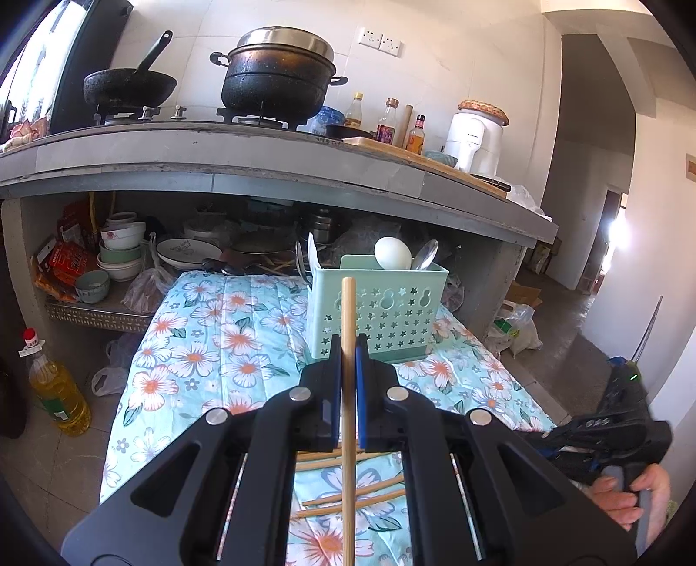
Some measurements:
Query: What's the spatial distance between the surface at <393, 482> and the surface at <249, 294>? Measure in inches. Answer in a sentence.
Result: It's about 15.0 in.
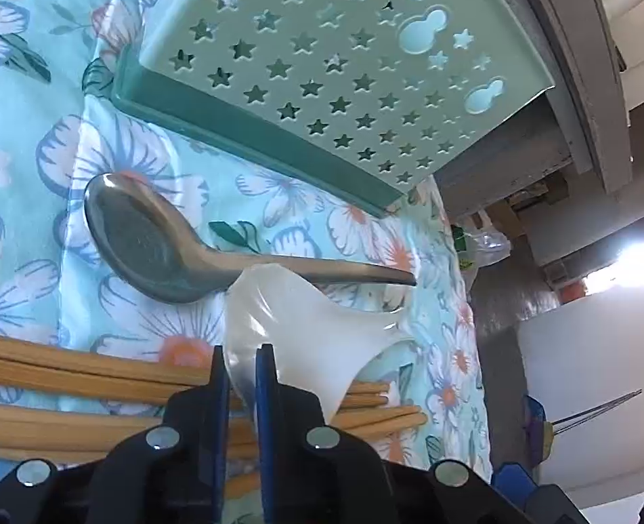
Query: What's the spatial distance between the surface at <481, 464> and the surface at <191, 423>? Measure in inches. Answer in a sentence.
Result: It's about 12.1 in.
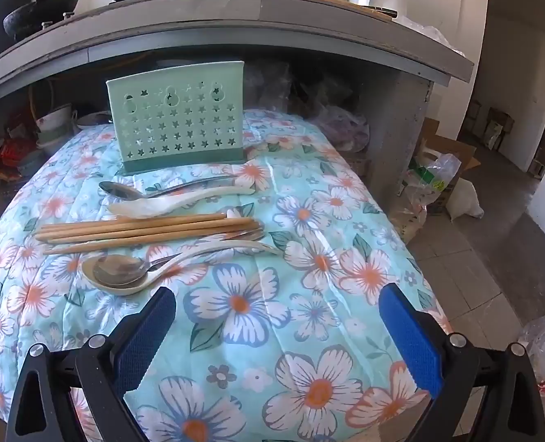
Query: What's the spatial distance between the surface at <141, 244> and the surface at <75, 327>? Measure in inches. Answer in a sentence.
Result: It's about 4.2 in.
